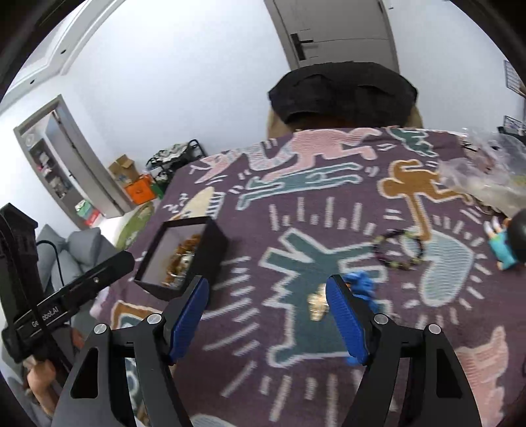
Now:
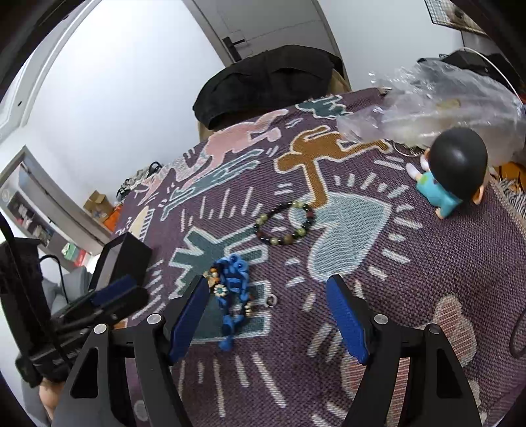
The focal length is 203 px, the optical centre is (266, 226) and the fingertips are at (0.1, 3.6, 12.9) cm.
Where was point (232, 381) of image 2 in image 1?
[349, 395]
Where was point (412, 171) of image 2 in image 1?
[487, 228]
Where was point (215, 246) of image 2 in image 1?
[327, 257]
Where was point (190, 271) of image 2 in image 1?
[297, 279]
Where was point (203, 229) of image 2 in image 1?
[306, 234]
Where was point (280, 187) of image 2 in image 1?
[389, 212]
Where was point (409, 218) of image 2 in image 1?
[484, 266]
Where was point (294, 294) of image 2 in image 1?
[411, 315]
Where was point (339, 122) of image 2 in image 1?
[440, 166]
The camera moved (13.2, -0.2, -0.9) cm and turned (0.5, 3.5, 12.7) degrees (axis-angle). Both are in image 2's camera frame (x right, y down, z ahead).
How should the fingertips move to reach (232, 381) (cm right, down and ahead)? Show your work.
Same point in image 1: (349, 395)
Lens distortion: too large to triangulate
Estimated depth ≈ 14.1 cm
Right of the camera ≈ -3.0 cm
Down from the camera ≈ 14.0 cm
Offset = (right, down, depth) - fingertips = (-3.0, 14.0, 14.1) - (0.1, 3.6, 12.9) = (-3.1, 10.4, 1.2) cm
Would closing now pinch that exact spot? no
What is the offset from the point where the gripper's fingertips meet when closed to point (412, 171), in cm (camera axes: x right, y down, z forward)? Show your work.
Same point in image 1: (487, 228)
Lens distortion: too large to triangulate
Estimated depth ≈ 17.8 cm
Right of the camera ≈ 16.4 cm
Down from the camera ≈ -6.2 cm
Offset = (right, down, depth) - fingertips = (16.4, -6.2, 17.8) - (0.1, 3.6, 12.9) = (16.3, -9.8, 4.9) cm
Would closing now pinch that exact spot? no
